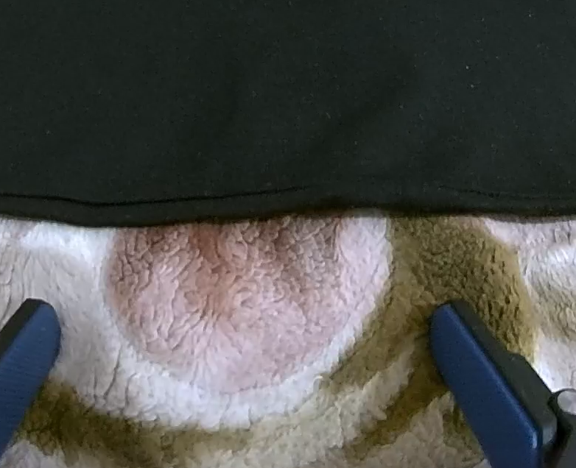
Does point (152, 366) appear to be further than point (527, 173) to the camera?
No

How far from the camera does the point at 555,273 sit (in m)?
0.130

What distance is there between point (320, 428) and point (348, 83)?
0.111 metres

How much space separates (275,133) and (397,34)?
0.080 m

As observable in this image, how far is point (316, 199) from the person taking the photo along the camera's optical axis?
12.5 cm

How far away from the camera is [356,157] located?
13.4 centimetres

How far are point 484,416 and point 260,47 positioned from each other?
0.136m

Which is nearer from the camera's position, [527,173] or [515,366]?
[515,366]

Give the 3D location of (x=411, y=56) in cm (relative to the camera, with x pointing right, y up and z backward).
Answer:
(5.0, 6.8, -16.5)

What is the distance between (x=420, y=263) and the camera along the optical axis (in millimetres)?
123

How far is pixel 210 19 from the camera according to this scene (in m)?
0.158

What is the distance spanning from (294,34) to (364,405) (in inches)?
5.13

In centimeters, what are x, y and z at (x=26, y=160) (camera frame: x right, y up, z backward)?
(-7.8, 2.0, -11.8)

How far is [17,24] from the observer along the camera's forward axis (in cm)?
14.2

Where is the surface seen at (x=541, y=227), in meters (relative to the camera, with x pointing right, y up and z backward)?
(0.087, 0.000, -0.138)

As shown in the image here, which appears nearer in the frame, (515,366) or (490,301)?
(515,366)

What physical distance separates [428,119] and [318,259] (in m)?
0.066

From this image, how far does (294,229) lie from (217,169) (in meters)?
0.027

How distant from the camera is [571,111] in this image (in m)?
0.171

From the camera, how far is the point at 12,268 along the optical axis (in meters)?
0.109

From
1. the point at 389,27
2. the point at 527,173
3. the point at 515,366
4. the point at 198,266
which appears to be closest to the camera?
the point at 515,366

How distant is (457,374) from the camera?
0.314 ft

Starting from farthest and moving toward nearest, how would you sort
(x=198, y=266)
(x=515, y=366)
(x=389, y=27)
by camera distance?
(x=389, y=27), (x=198, y=266), (x=515, y=366)
